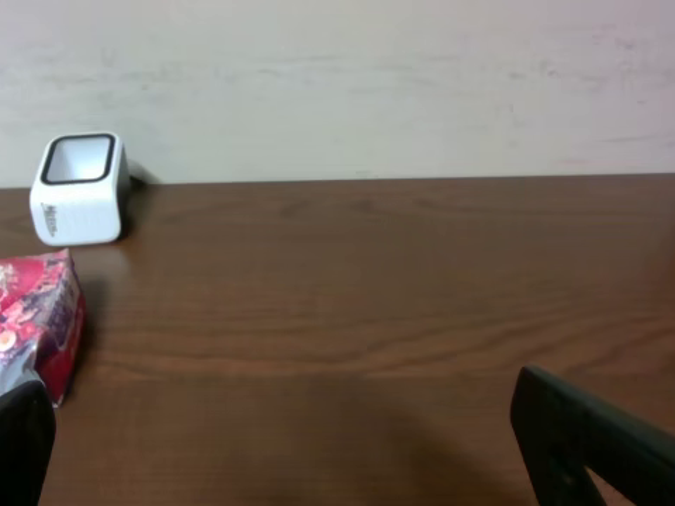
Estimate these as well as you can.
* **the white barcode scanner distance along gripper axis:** 37.7 centimeters.
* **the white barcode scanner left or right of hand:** Left.
